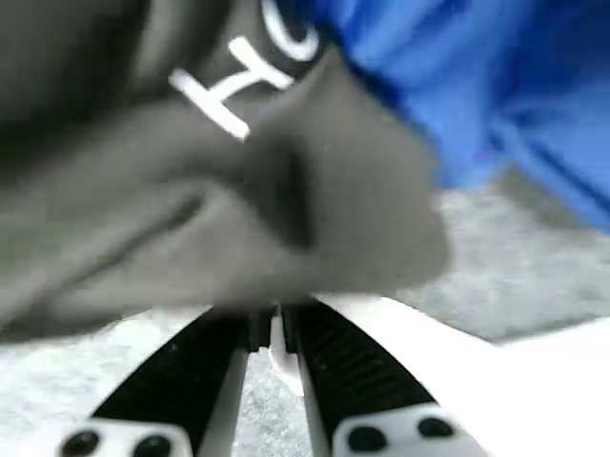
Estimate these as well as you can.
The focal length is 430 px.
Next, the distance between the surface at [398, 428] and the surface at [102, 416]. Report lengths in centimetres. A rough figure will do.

About 5cm apart.

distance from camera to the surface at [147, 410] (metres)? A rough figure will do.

0.08m, roughly.

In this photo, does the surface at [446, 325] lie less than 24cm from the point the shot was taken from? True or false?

True.

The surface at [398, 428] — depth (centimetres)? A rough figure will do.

Estimated at 7cm.

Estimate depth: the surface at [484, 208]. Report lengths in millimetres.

The camera is 125mm from the surface at [484, 208].

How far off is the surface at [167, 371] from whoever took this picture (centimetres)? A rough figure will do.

The depth is 9cm.

